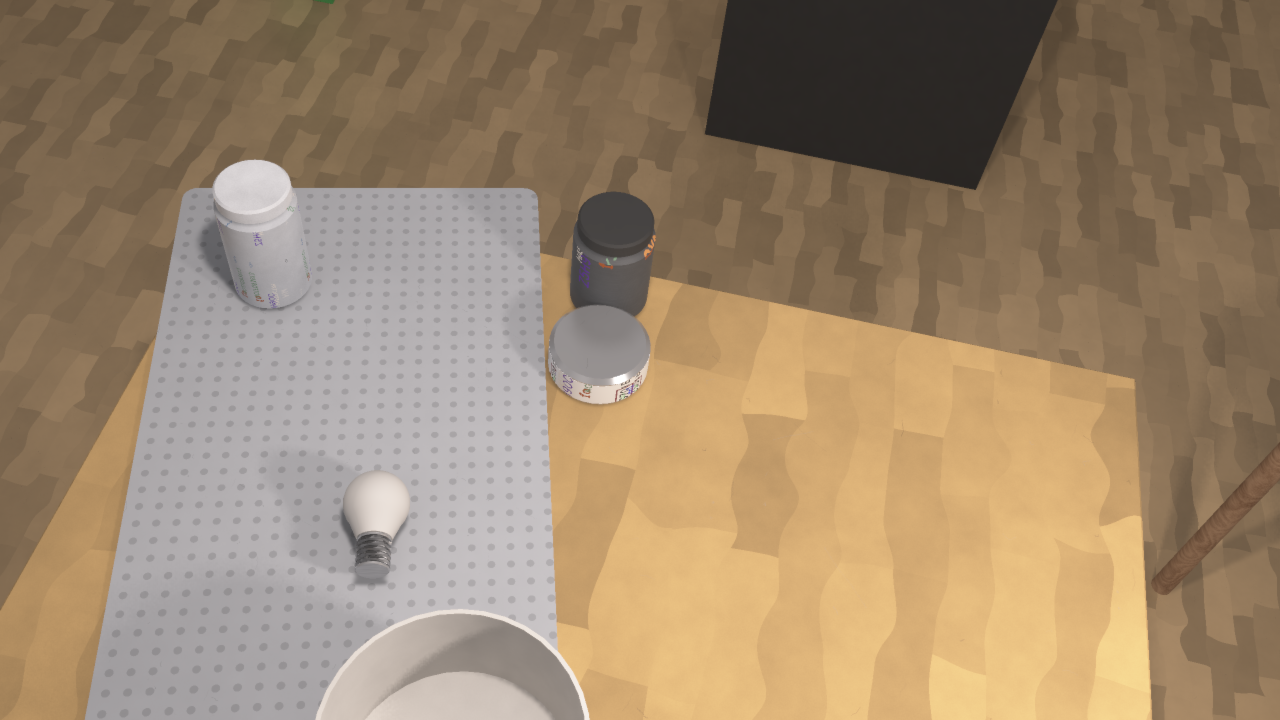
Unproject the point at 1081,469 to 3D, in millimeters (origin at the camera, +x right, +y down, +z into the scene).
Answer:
(370, 92, 1035)

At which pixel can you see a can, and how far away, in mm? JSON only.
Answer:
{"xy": [598, 354], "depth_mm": 1020}

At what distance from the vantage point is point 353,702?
2.681ft

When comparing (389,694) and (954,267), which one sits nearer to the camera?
(389,694)

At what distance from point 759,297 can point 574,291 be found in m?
0.92

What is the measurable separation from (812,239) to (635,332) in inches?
41.53

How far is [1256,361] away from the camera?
1.96m

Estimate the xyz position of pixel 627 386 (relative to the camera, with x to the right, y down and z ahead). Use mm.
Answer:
(-10, 22, 1020)

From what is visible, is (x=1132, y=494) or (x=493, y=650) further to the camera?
(x=1132, y=494)

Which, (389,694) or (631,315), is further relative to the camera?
(631,315)

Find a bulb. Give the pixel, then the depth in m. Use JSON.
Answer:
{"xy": [375, 518], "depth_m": 0.903}

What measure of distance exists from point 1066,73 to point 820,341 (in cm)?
150.9

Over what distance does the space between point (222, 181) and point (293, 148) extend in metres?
1.13

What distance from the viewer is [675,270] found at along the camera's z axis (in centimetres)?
197.0

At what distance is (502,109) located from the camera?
7.076 feet

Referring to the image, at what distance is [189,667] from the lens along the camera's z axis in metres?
0.87

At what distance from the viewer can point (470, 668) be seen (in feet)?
2.87

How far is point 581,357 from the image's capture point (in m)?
1.02

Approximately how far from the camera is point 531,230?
1138 mm
